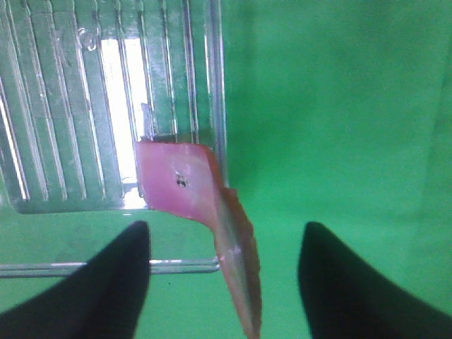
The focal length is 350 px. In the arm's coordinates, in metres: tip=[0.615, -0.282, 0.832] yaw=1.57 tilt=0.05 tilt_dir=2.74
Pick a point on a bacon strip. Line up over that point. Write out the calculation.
Bacon strip: pixel (191, 186)
Going straight down, the gripper lands at: (220, 169)
Offset right in the image ≈ -0.015 m
Offset up in the image ≈ -0.005 m
Image right, in the arm's axes = (cos(yaw), sin(yaw)) = (cos(1.57), sin(1.57)) = (0.001, 1.000)
Image up, in the arm's axes = (-sin(yaw), cos(yaw)) = (-1.000, 0.001)
Move = offset right × image right + offset up × image up = -0.015 × (0.001, 1.000) + (-0.005) × (-1.000, 0.001) = (0.005, -0.015) m
New position = tip + move = (0.615, -0.282) + (0.005, -0.015) = (0.620, -0.297) m
Distance to move = √(0.005² + (-0.015)²) = 0.016 m
Lined up to begin with (within 0.02 m)? 0.016 < 0.02, so yes
